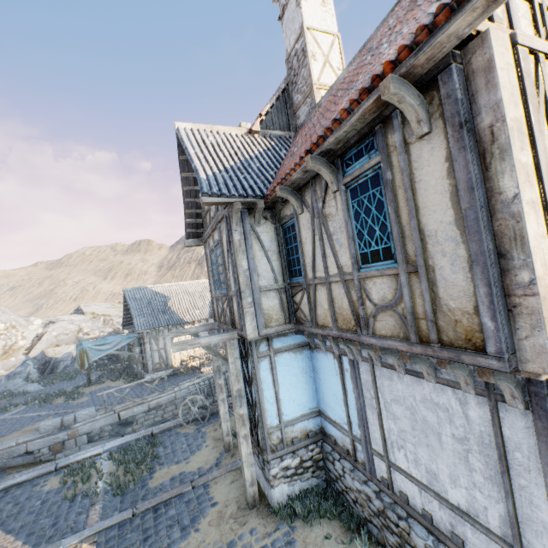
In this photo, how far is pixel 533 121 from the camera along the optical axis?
95.3 inches

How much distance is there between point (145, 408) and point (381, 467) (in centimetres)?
1296

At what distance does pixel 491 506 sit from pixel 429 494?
3.19 ft

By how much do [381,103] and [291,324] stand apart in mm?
4560

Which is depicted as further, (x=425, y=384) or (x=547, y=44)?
(x=425, y=384)

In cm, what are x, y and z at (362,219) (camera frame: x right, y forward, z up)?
(127, 394, 78)

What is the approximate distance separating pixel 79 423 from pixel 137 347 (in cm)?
615

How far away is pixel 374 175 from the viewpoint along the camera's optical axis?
11.9ft

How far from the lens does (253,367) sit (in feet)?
21.6

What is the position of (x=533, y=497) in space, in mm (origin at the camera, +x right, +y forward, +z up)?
(2762, 2922, -2388)

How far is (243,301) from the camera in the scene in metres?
6.04

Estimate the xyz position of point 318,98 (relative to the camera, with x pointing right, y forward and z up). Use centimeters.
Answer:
(132, 802, 515)

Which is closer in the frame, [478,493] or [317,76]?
[478,493]

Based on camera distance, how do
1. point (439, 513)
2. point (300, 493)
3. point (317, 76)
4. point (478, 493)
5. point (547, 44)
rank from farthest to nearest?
point (317, 76)
point (300, 493)
point (439, 513)
point (478, 493)
point (547, 44)

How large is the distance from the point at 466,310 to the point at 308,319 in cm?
329

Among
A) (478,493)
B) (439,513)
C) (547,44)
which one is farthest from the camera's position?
(439,513)

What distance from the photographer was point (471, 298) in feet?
8.80

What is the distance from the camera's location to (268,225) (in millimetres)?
6406

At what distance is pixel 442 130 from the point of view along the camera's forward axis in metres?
2.75

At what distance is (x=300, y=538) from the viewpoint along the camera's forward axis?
18.0ft

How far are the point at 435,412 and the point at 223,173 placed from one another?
5936mm

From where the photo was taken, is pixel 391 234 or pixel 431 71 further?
pixel 391 234

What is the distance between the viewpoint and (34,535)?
6.56 m
